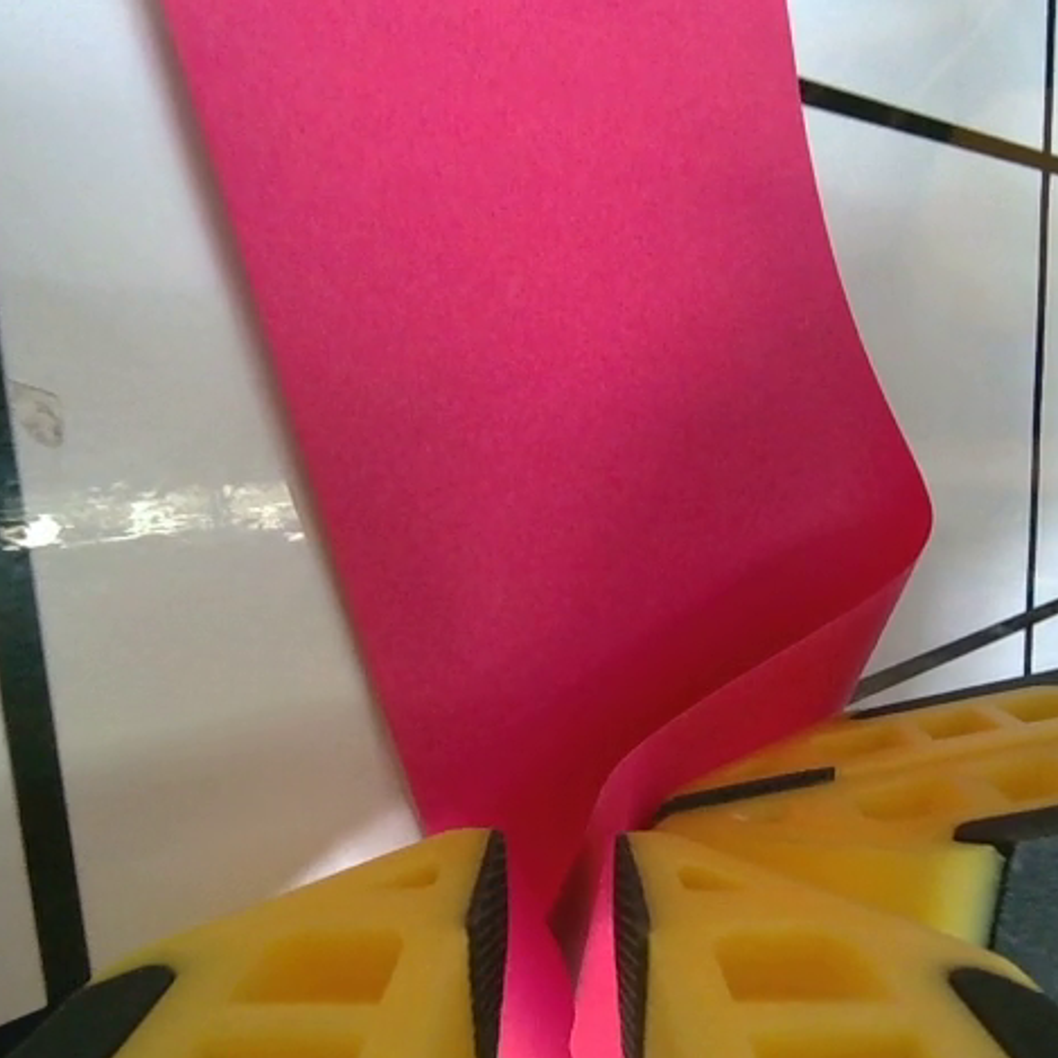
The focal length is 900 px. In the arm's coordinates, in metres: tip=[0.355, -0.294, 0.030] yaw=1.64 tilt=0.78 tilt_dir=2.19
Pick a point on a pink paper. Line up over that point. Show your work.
Pink paper: pixel (621, 490)
Where the gripper would land: (469, 823)
Offset right in the image ≈ 0.025 m
Offset up in the image ≈ 0.039 m
Image right, in the arm's axes = (cos(yaw), sin(yaw)) = (cos(1.64), sin(1.64)) = (-0.069, 0.998)
Image up, in the arm's axes = (-sin(yaw), cos(yaw)) = (-0.998, -0.069)
Move = offset right × image right + offset up × image up = 0.025 × (-0.069, 0.998) + 0.039 × (-0.998, -0.069) = (-0.041, 0.022) m
New position = tip + move = (0.355, -0.294) + (-0.041, 0.022) = (0.314, -0.272) m
Length of the move = √((-0.041)² + 0.022²) = 0.047 m
Lined up already (within 0.02 m)? 0.047 ≥ 0.02, so no
